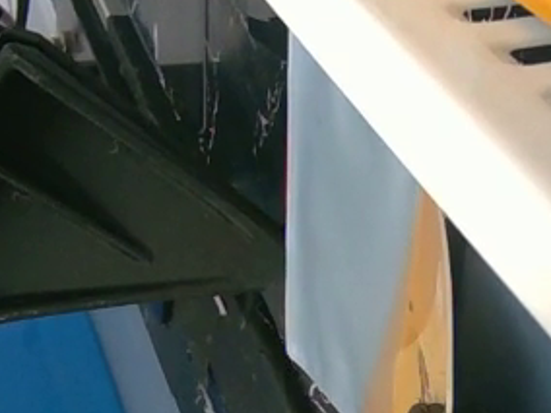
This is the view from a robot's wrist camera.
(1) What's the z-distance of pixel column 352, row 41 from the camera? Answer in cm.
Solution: approx. 9.7 centimeters
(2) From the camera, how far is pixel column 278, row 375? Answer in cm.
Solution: approx. 29.0 centimeters
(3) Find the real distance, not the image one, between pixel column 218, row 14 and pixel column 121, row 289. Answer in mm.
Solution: approx. 97 millimeters
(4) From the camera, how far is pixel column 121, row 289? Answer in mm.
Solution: approx. 216 millimeters
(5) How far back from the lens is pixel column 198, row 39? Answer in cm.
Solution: approx. 29.1 centimeters
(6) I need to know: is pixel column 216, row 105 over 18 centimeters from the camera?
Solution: yep
